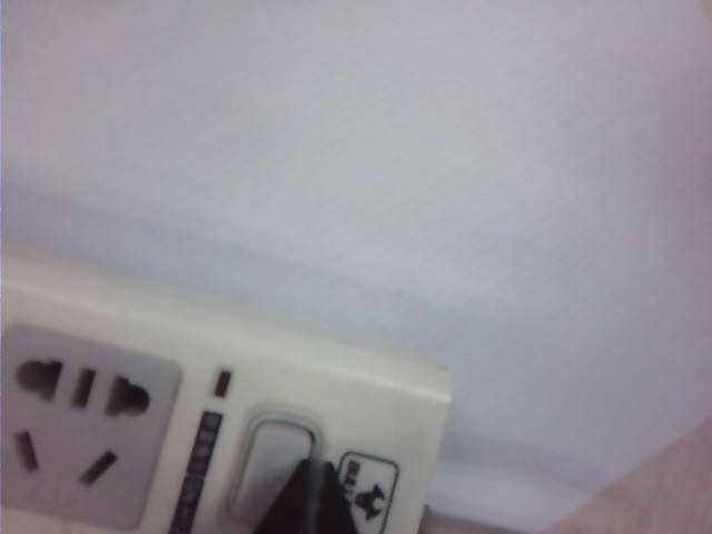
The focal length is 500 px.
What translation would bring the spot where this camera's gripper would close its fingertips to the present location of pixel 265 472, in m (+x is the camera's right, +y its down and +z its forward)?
(-0.011, 0.004, 0.009)

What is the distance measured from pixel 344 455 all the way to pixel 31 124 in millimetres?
113

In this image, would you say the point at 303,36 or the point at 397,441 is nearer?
the point at 397,441

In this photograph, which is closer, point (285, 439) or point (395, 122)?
point (285, 439)

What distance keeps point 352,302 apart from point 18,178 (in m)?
0.091

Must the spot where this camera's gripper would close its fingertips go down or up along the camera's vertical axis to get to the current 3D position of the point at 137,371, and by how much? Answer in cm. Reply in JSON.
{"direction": "up", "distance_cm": 1.8}

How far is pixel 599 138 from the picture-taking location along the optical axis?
15.0 centimetres

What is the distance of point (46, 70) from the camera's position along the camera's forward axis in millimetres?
129

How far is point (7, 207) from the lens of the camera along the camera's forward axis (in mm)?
128

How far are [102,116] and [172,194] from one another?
1.03 inches

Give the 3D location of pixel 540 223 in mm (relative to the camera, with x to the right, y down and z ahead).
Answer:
(51, -13, 147)

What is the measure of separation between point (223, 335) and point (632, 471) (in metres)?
0.128

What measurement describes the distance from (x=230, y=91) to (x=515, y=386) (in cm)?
11.4

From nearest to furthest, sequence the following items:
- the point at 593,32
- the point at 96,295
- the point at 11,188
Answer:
the point at 96,295
the point at 11,188
the point at 593,32

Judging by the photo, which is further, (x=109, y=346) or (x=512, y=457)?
(x=512, y=457)

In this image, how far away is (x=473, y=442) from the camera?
5.71 inches

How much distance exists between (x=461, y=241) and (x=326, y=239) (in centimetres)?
3.8

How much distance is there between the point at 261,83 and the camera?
136 millimetres

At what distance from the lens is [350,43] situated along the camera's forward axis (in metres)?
0.139

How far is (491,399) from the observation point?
14.6cm

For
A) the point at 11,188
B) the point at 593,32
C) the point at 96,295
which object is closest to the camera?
the point at 96,295

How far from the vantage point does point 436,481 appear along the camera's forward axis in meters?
0.144

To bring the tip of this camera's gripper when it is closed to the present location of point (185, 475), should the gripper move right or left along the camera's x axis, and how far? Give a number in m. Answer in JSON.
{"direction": "left", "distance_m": 0.027}

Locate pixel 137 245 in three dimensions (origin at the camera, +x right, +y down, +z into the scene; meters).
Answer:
(-0.060, -0.006, 0.132)

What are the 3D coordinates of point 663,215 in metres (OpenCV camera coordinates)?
(0.090, -0.016, 0.153)

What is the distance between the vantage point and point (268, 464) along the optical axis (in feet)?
0.340

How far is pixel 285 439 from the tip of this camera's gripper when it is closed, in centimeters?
1.2
